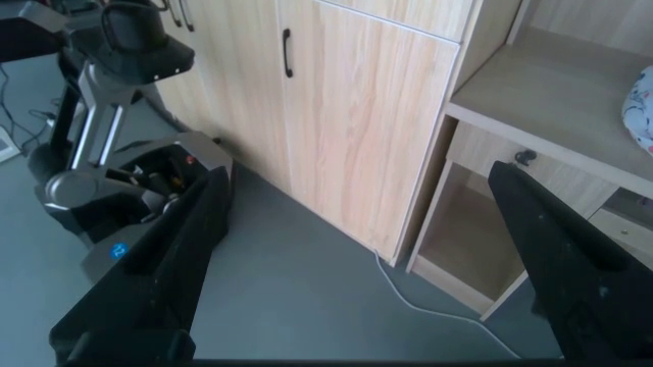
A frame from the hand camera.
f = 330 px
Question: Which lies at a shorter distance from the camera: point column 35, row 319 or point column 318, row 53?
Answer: point column 318, row 53

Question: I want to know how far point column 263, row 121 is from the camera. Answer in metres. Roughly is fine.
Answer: 1.06 metres

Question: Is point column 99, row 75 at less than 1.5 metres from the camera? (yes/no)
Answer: yes

